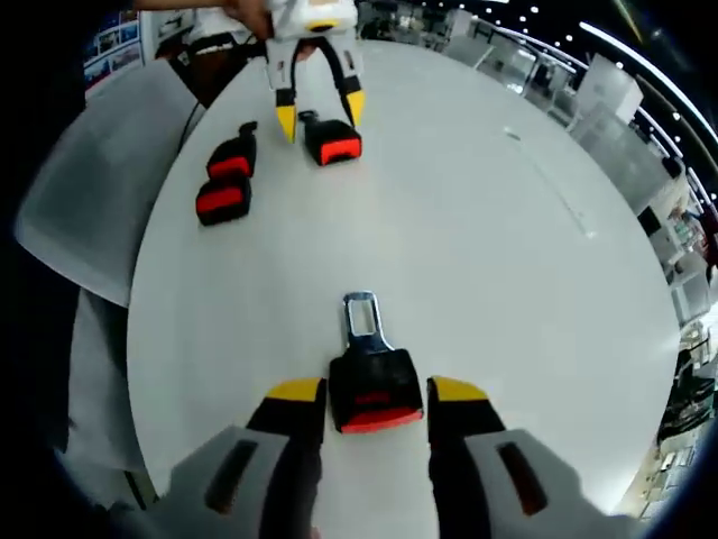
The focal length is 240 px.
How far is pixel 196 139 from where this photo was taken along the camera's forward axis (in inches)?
10.13

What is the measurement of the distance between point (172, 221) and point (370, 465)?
0.906 ft

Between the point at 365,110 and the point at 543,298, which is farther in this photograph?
the point at 365,110

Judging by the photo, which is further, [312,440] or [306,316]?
[306,316]

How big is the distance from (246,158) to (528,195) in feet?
1.131

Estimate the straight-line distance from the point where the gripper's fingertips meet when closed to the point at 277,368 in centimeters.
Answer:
6.2

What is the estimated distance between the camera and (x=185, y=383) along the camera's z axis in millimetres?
119

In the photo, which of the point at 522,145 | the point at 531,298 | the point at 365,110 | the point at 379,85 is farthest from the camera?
the point at 379,85

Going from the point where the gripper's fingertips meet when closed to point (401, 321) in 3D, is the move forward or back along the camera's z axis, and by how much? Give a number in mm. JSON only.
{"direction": "forward", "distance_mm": 35}

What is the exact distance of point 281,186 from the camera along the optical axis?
0.210 metres

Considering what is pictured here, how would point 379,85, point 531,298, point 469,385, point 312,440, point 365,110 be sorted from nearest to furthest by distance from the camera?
point 312,440 < point 469,385 < point 531,298 < point 365,110 < point 379,85

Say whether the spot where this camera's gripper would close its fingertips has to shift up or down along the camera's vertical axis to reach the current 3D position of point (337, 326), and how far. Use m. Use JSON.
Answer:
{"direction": "up", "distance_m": 0.028}

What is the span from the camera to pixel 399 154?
25.4cm

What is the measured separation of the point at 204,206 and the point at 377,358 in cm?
18.0

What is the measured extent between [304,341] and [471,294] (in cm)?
13.0

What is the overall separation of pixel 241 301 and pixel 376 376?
0.355ft

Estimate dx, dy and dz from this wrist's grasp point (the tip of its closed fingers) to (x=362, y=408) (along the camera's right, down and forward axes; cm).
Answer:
(-0.6, 0.5, -2.0)

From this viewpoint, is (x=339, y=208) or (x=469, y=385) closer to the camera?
(x=469, y=385)

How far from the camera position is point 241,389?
126 mm

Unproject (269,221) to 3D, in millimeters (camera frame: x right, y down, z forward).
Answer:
(-83, -46, 189)

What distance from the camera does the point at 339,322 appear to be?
15.6 cm

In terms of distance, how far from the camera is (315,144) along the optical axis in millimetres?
212

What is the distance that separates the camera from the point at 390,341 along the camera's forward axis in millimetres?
153

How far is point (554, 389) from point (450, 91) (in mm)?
655

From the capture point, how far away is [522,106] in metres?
0.577

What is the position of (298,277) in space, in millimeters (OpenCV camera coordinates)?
(-49, 2, 168)

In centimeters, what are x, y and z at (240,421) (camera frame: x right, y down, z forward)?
(-8.1, 9.4, 11.6)
